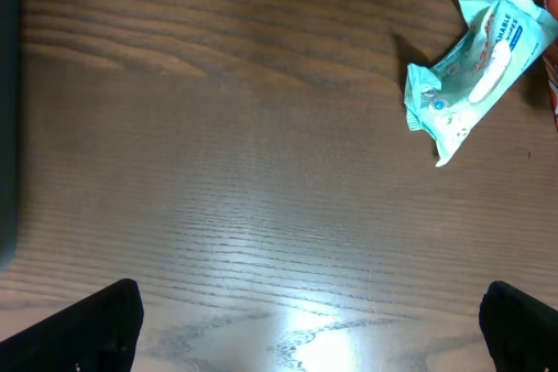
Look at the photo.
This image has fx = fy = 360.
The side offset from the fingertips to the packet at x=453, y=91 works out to 3.8 inches right.
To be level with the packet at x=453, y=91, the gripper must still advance 6.6 inches.
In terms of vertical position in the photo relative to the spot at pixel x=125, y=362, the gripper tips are further up.
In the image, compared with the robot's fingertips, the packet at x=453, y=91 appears higher.
